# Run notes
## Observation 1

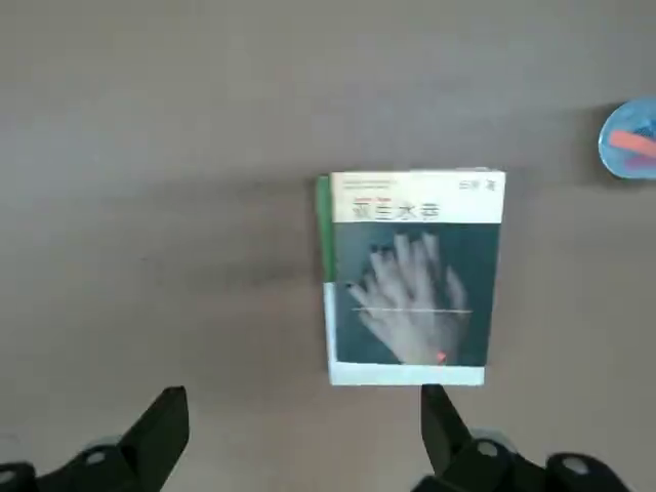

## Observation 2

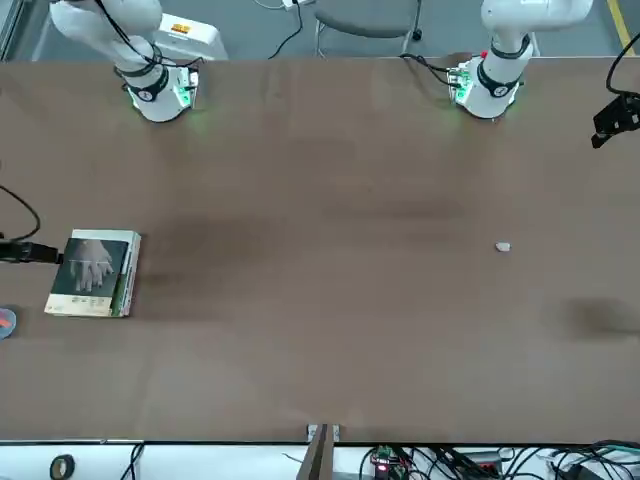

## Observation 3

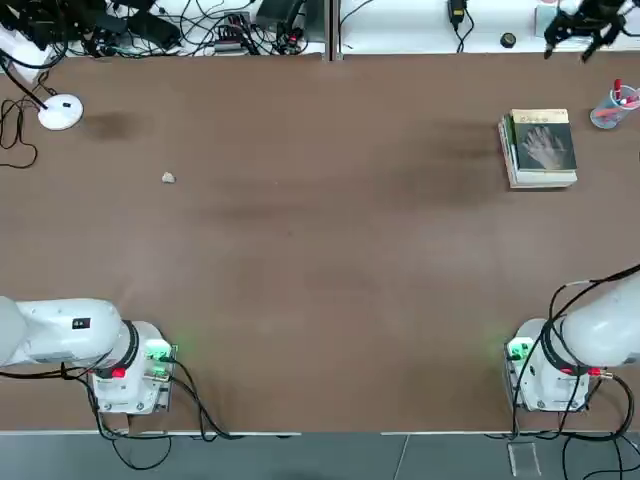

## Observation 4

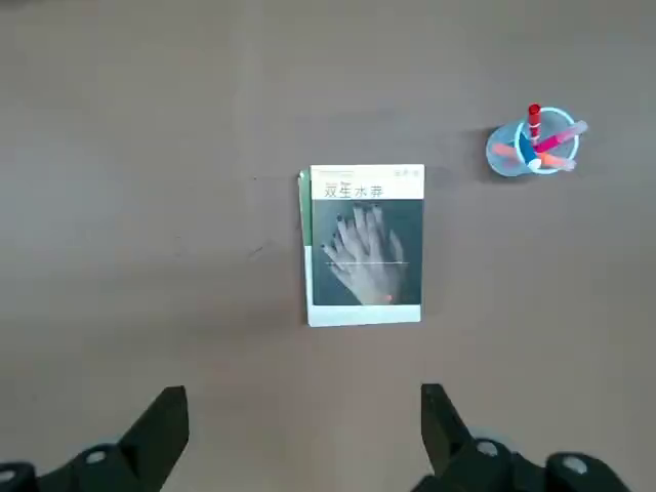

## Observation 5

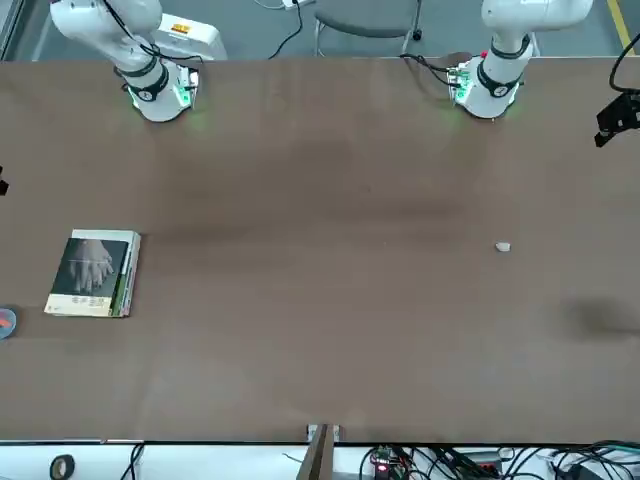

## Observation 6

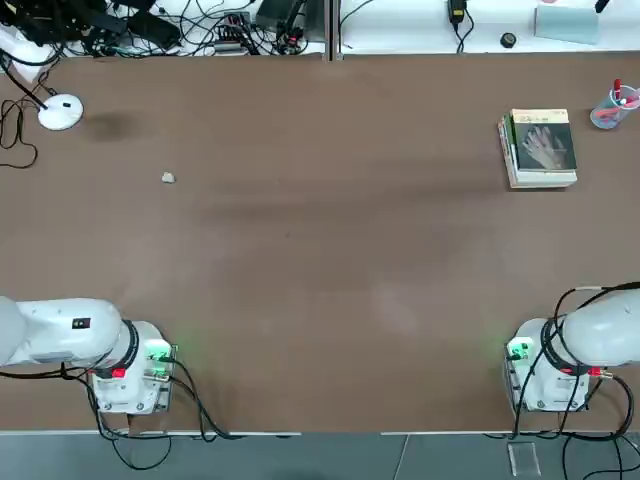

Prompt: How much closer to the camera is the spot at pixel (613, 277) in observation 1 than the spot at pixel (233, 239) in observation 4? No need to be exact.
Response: 19 cm

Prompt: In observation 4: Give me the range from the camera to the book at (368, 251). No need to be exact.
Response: Roughly 60 cm

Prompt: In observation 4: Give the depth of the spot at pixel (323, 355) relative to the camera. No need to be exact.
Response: Roughly 67 cm

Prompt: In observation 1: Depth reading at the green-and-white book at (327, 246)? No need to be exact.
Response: Roughly 43 cm

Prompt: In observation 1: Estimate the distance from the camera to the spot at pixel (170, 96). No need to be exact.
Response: Roughly 44 cm

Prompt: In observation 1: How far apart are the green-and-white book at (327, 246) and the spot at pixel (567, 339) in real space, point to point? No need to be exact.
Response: Roughly 31 cm

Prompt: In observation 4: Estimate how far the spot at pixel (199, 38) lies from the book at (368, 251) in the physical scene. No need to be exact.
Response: Roughly 42 cm

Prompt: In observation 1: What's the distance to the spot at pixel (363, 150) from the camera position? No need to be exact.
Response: Roughly 44 cm

